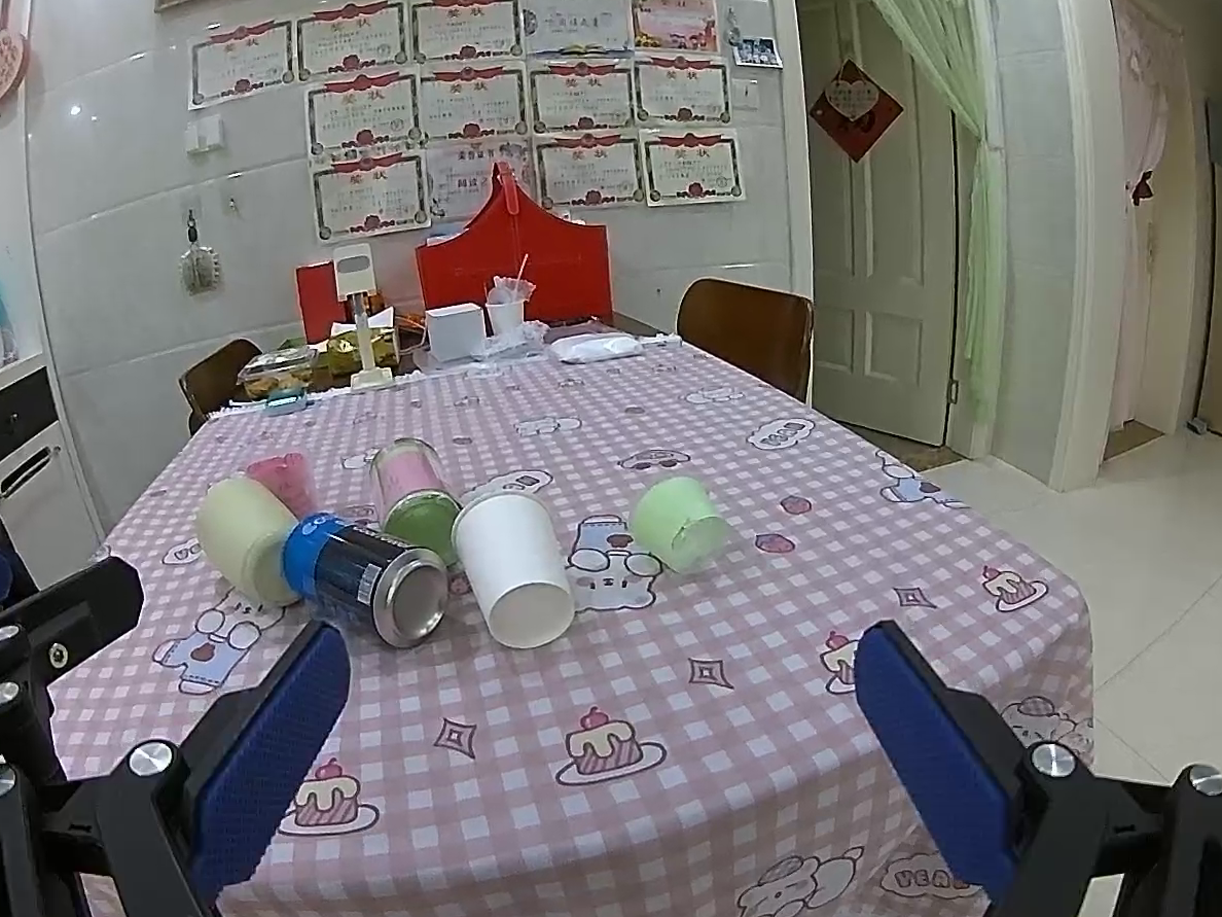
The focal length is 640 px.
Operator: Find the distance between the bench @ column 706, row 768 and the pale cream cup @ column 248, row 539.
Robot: 13.1 inches
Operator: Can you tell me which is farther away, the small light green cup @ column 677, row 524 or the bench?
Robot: The small light green cup
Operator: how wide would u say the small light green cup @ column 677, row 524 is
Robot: 2.3 inches
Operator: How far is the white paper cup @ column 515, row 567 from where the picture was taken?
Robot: 14.4 inches
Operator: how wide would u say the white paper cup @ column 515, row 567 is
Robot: 2.3 inches
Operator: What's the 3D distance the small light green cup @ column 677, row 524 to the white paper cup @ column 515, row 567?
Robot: 4.5 inches
